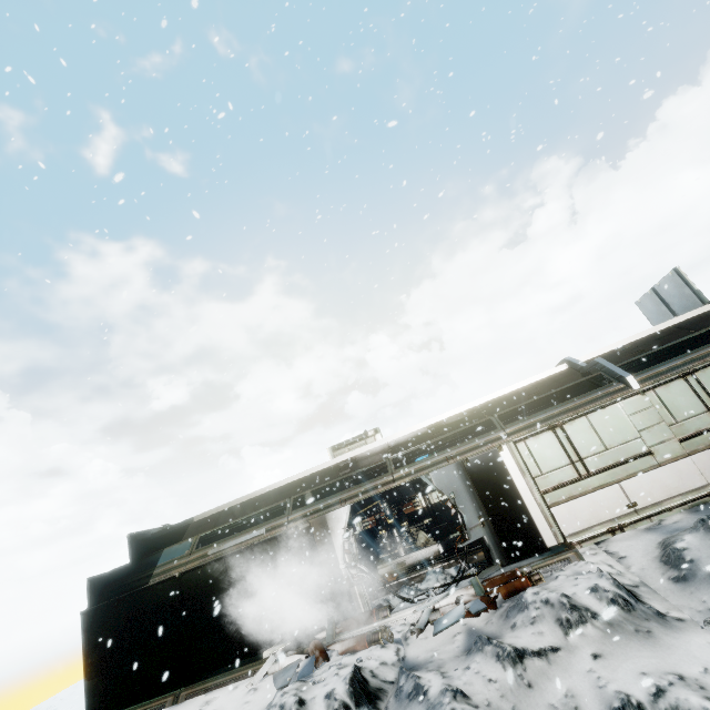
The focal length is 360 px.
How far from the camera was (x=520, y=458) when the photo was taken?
9.84m

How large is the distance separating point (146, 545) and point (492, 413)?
566 inches

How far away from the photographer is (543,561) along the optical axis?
8.38m

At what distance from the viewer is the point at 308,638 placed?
9.16 metres

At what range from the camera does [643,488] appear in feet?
29.1

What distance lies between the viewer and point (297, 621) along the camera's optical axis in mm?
9758

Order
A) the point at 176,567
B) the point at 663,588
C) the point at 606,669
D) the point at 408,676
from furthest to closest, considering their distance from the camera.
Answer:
the point at 176,567, the point at 663,588, the point at 408,676, the point at 606,669

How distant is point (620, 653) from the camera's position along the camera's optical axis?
17.0 ft

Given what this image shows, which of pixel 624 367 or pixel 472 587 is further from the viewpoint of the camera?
pixel 624 367

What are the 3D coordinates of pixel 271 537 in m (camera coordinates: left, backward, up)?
(2.50, -10.60, -5.45)

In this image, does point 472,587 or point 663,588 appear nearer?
point 663,588

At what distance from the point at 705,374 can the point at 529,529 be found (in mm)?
6144

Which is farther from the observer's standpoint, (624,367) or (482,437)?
(624,367)

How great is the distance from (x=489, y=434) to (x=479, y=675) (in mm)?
6167

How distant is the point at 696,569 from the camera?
20.6ft

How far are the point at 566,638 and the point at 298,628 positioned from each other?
277 inches

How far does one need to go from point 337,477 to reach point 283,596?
3915 mm

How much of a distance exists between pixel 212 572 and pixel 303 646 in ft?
11.5

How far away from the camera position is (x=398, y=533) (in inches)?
635

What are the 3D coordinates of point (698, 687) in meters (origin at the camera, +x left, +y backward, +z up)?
(-4.26, -4.41, -4.12)

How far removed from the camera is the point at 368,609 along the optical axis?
31.3 feet

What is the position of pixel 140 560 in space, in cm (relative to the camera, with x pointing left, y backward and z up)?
(753, -1246, -722)

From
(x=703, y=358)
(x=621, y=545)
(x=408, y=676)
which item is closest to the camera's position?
(x=408, y=676)
